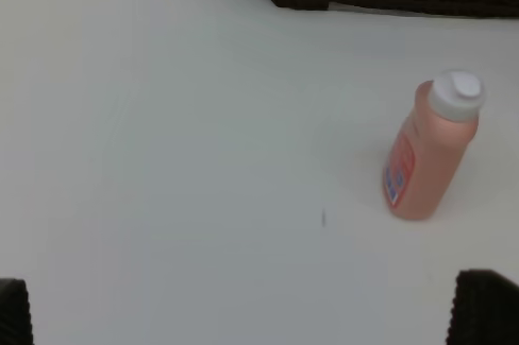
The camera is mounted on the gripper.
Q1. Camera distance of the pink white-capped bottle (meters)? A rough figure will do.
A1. 0.35m.

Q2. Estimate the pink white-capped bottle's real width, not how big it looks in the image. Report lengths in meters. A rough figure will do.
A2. 0.04m.

